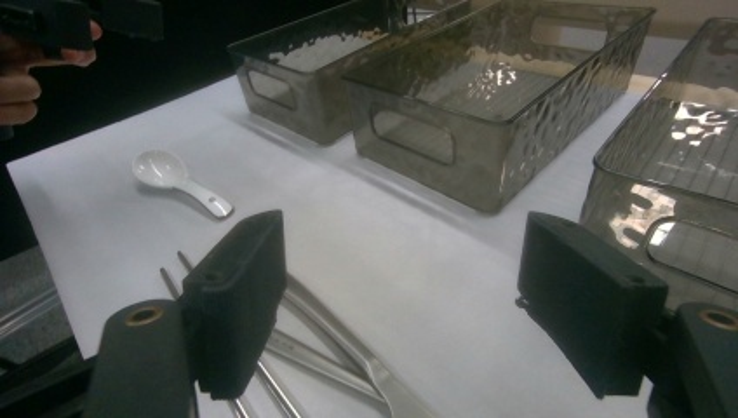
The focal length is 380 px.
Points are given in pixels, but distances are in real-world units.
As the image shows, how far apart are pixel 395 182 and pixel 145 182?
0.759ft

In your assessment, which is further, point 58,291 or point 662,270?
point 58,291

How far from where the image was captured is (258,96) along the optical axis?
415mm

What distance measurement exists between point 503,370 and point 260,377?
129 millimetres

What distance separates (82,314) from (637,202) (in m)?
0.336

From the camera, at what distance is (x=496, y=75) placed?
0.450 meters

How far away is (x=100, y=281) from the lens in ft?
0.899

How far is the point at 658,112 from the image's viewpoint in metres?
0.288

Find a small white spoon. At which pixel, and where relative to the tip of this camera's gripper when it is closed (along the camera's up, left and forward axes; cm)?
(169, 175), offset (4.1, 19.6, 24.3)

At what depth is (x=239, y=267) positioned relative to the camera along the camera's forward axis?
7.2cm

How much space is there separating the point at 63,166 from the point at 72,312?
9.24 inches

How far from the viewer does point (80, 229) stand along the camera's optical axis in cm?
32.3

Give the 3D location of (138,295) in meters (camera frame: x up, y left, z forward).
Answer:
(-0.059, 0.158, 0.259)

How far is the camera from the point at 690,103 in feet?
1.156

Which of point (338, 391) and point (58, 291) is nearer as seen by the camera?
point (338, 391)

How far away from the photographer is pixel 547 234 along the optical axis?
3.23 inches

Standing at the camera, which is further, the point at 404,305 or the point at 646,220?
the point at 404,305

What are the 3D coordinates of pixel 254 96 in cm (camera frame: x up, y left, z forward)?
(12.7, 12.6, 42.1)
